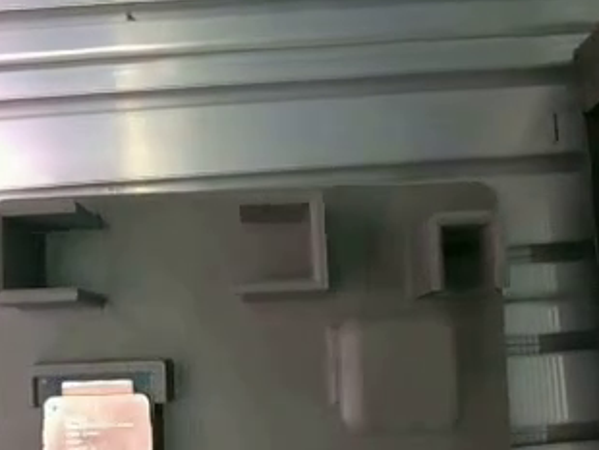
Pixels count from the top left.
Taking depth into account, the surface at <458, 236> and the surface at <176, 87> are 0.14 m apart.
The surface at <257, 153> lies at roughly 0.34 m from the camera.
In this image, the depth of the surface at <441, 304> is roughly 0.33 m.
